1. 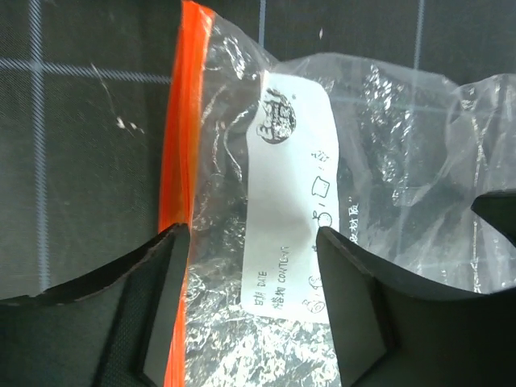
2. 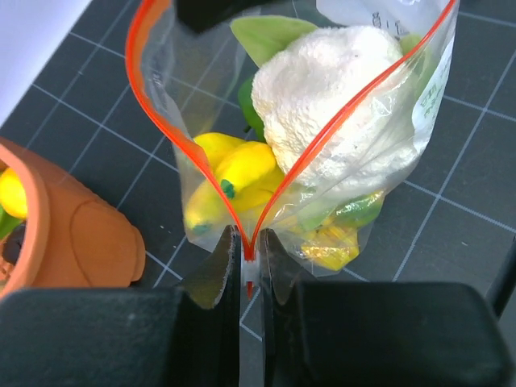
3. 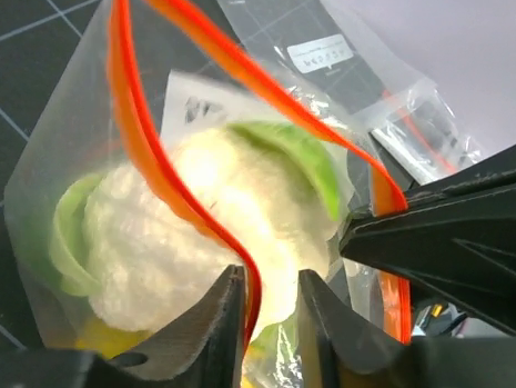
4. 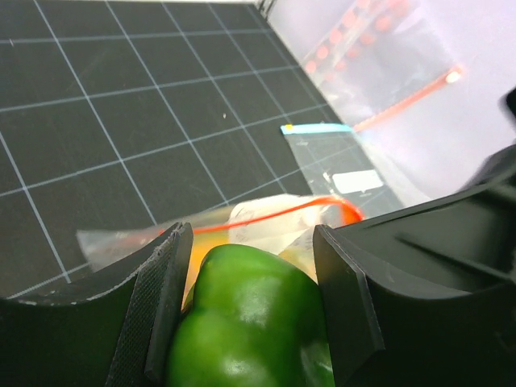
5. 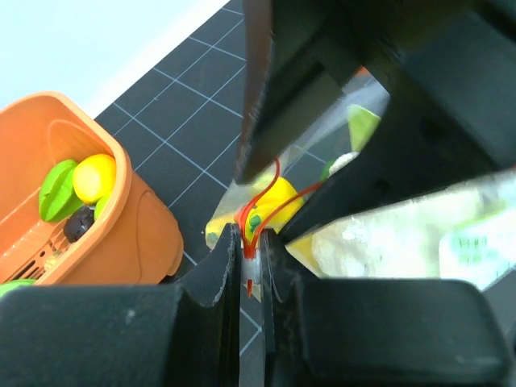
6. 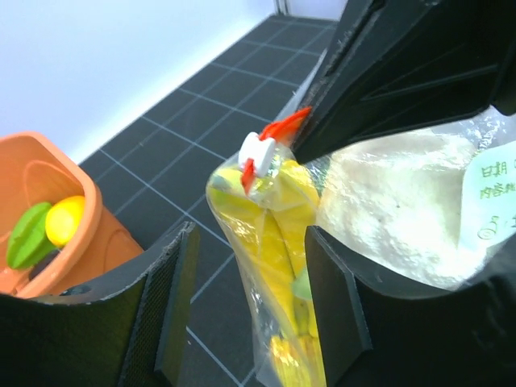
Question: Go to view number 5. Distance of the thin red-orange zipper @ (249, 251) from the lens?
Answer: About 131 millimetres from the camera.

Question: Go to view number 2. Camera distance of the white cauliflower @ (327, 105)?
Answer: That's 172 millimetres.

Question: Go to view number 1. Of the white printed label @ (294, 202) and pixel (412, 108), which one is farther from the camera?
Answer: It would be pixel (412, 108).

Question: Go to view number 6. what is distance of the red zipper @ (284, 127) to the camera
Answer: Depth: 129 millimetres.

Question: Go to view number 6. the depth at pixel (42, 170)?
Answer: Depth: 415 millimetres.

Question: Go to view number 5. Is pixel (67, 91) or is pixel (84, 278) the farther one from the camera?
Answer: Probably pixel (67, 91).

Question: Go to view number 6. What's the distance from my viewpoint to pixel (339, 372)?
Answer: That's 95 millimetres.

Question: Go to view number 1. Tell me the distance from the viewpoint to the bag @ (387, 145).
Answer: It's roughly 201 millimetres from the lens.

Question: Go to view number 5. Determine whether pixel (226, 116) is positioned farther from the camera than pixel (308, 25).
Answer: yep

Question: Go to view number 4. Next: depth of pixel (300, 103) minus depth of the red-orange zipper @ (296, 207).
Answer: 465 millimetres behind.

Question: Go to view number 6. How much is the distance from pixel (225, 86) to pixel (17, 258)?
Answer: Around 464 millimetres.

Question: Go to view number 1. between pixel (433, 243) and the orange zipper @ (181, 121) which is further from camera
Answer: Pixel (433, 243), by depth.

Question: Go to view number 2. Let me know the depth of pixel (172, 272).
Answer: About 364 millimetres.

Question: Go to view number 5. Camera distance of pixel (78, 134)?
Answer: Roughly 431 millimetres from the viewpoint.

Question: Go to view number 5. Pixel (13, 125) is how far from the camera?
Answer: About 399 millimetres from the camera.

